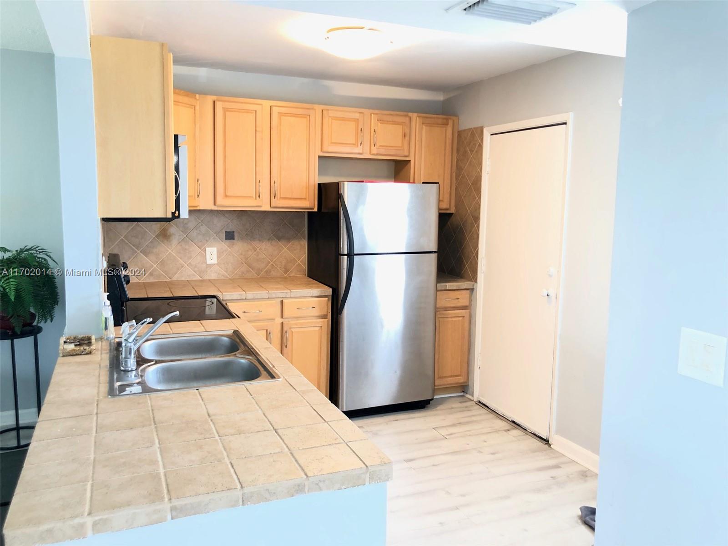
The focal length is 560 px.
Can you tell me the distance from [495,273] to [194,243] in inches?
87.7

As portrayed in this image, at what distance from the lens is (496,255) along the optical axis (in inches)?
161

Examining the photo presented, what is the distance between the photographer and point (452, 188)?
4.56 meters

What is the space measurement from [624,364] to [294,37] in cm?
247

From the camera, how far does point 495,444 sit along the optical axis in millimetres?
3586

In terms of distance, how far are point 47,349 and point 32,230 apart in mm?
816

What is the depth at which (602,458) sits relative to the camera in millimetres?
1821

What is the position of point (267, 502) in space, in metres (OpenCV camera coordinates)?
(-0.21, 0.51, 1.25)

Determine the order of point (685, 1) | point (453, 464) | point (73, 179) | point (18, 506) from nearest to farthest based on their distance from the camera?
point (18, 506)
point (685, 1)
point (73, 179)
point (453, 464)

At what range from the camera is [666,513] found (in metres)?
1.59

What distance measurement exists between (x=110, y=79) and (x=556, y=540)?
275cm

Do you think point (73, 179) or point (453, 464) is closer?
point (73, 179)

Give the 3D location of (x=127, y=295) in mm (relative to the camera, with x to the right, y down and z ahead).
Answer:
(-1156, 112, 2760)

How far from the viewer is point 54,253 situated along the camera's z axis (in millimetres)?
3770

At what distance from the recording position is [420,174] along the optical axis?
174 inches

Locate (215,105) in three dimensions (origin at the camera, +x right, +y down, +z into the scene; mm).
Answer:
(-999, -1127, 3805)

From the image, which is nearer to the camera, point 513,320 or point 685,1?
point 685,1

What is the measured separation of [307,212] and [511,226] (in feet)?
5.24

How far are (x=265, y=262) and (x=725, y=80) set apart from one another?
3.45 m

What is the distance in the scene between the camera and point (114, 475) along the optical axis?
1.25 meters

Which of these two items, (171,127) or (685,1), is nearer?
(685,1)

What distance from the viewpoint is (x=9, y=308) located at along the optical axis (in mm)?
3201

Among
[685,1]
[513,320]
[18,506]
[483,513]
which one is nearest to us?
[18,506]
